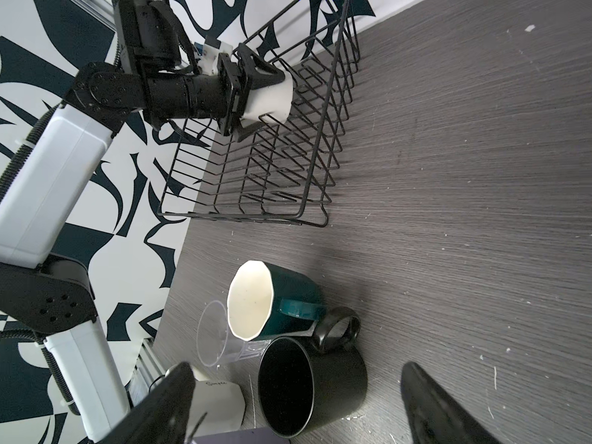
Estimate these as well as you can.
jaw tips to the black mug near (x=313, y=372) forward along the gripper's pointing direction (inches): 3.6
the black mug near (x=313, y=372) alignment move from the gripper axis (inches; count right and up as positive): 0.4, -4.9
